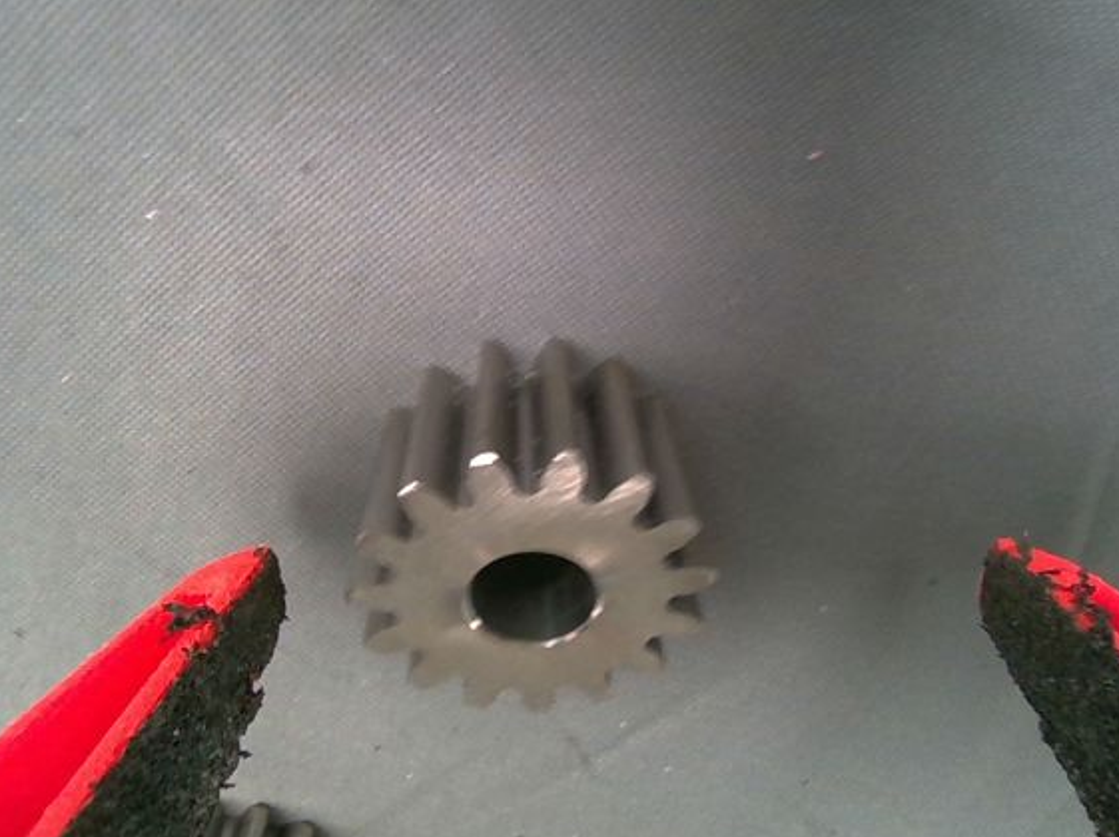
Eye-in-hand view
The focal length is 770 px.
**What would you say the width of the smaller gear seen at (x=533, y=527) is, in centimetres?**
That'd be about 3.9 cm.

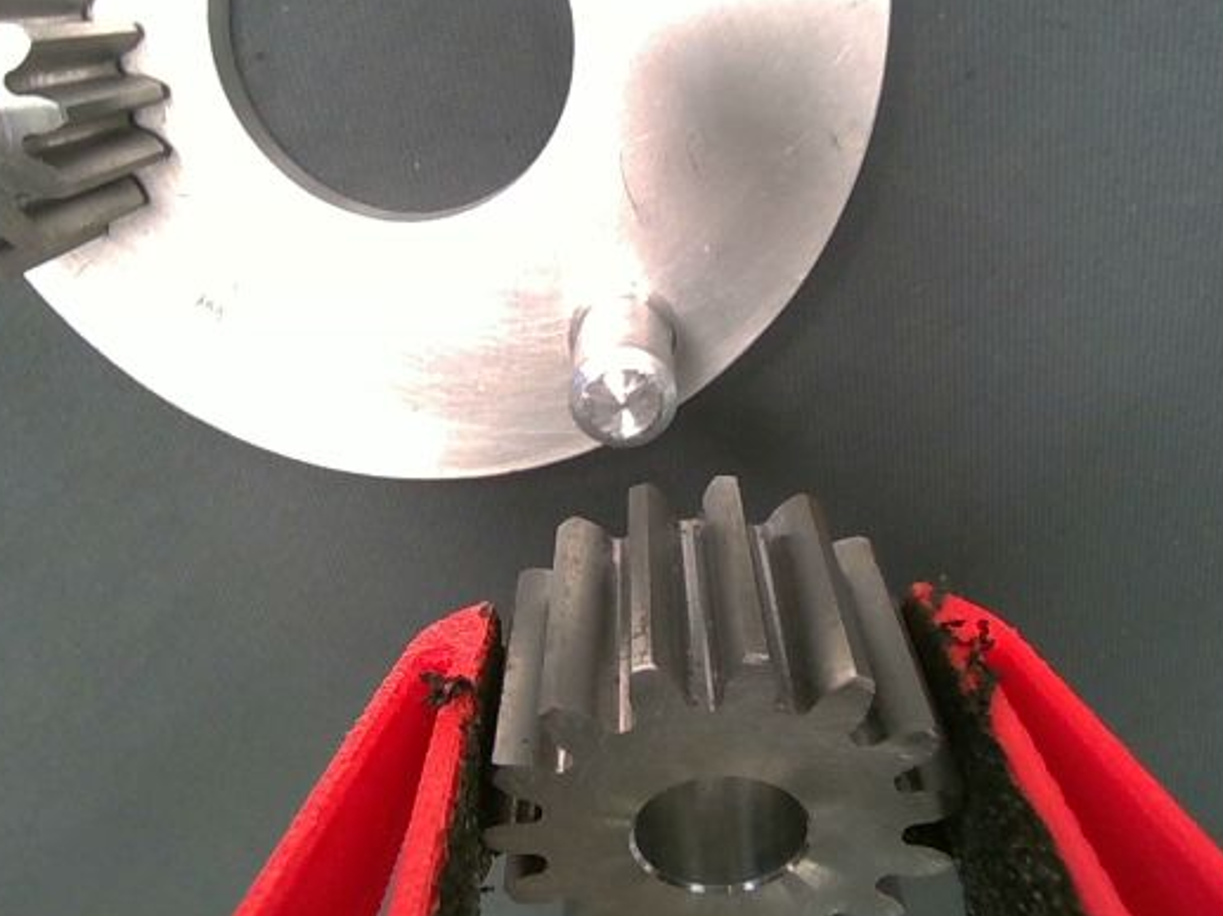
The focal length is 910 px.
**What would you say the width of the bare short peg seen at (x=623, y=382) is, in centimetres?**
That'd be about 1.4 cm.

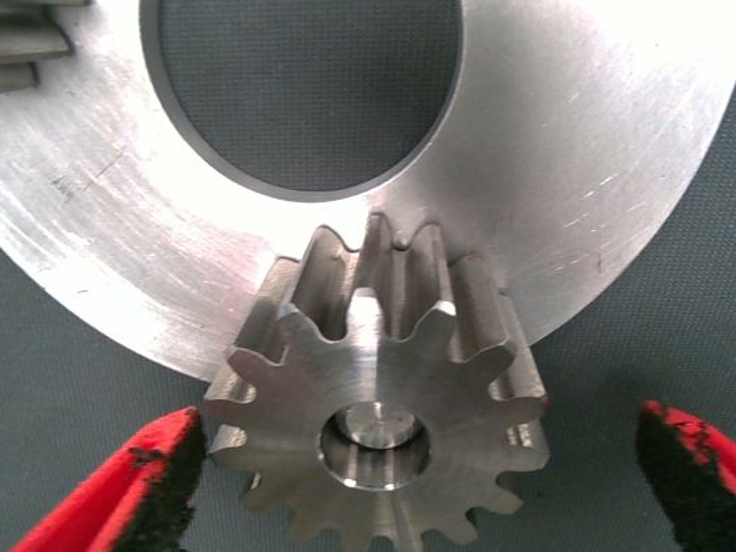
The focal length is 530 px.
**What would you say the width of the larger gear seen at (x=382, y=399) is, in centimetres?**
That'd be about 5.0 cm.

